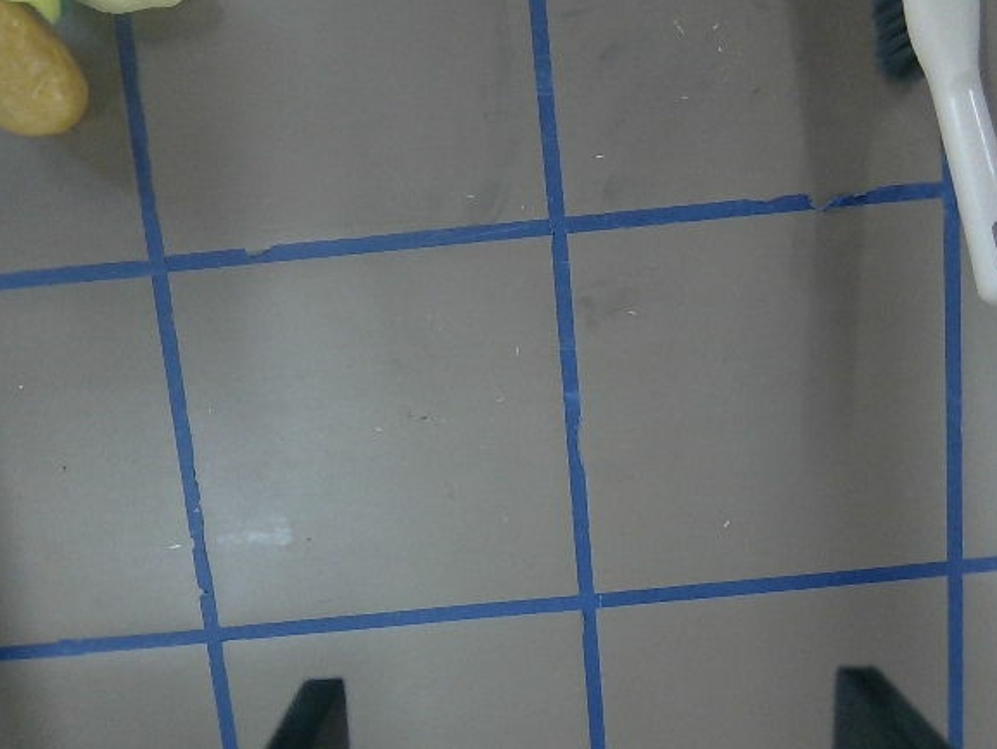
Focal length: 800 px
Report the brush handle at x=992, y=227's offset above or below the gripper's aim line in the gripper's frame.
Up 120 millimetres
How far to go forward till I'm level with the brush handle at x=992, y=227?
About 260 millimetres
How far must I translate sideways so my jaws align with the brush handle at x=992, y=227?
Right 222 millimetres
